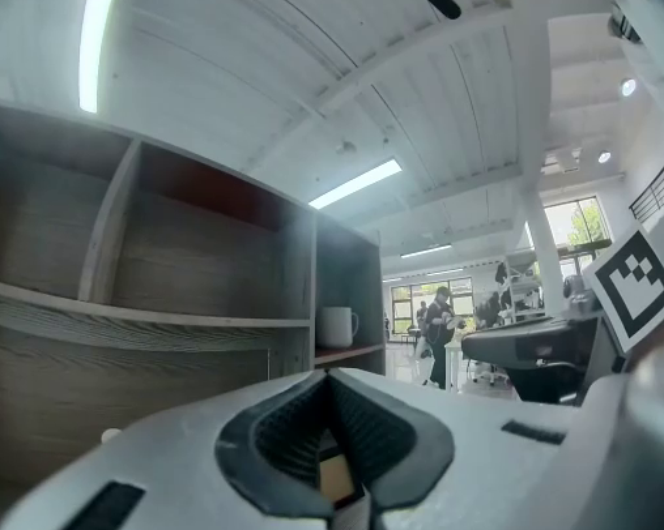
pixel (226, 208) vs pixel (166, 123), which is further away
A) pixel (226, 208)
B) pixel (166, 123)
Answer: B) pixel (166, 123)
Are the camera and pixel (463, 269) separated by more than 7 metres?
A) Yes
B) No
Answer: B) No
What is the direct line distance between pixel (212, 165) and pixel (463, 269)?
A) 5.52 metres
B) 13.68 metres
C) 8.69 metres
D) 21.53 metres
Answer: A) 5.52 metres
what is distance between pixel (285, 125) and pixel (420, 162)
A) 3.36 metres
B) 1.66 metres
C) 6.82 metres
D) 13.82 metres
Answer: B) 1.66 metres
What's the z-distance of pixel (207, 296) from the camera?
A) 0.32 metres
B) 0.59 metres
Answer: A) 0.32 metres
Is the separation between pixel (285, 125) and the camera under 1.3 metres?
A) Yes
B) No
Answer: B) No
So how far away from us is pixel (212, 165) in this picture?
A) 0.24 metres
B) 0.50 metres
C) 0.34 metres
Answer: A) 0.24 metres
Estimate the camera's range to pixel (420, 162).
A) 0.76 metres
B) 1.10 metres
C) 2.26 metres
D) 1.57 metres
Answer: C) 2.26 metres
